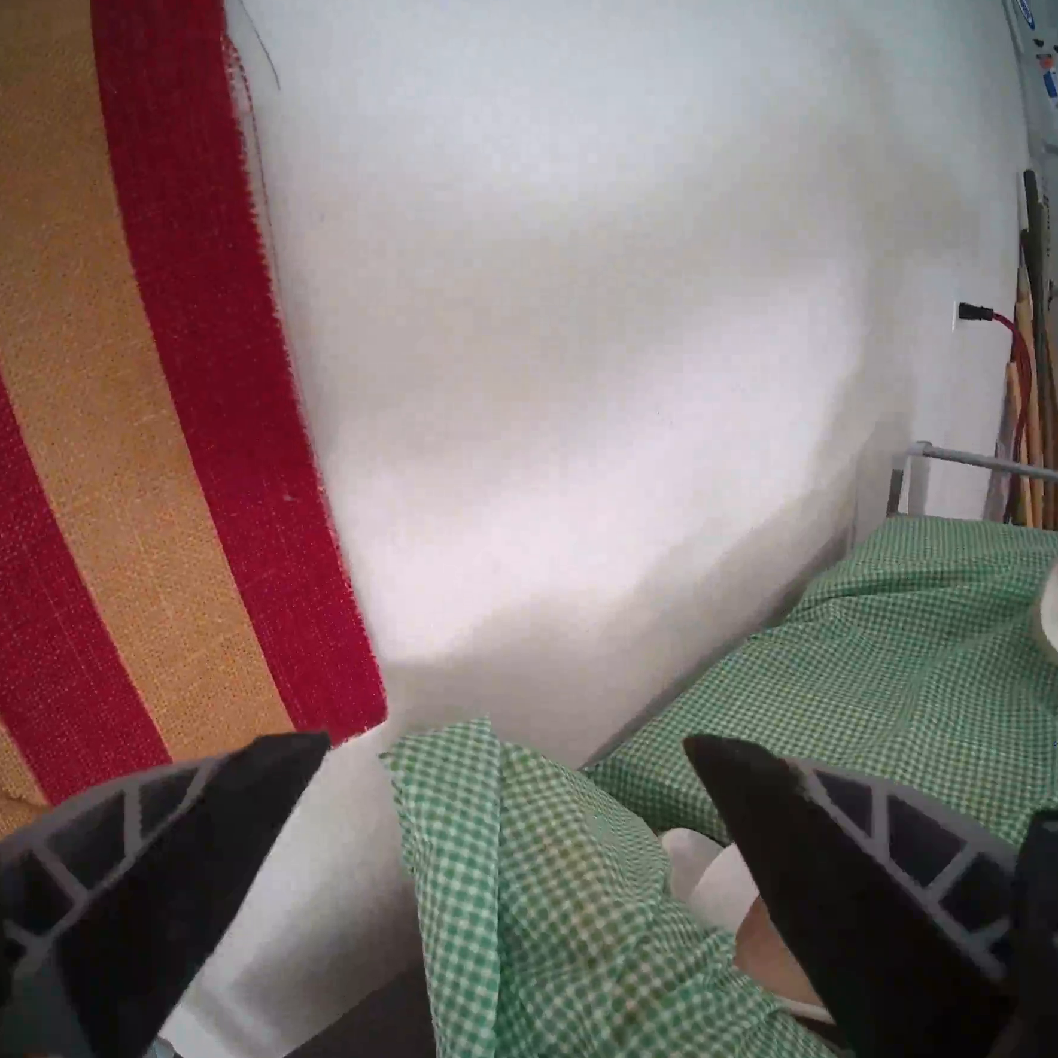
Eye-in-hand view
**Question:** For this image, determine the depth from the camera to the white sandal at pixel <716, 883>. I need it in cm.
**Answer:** approx. 30.5 centimetres

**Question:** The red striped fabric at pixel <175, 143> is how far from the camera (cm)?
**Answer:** approx. 16.3 centimetres

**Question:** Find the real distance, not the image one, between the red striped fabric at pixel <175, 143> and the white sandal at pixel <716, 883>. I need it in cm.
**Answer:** approx. 40.7 centimetres

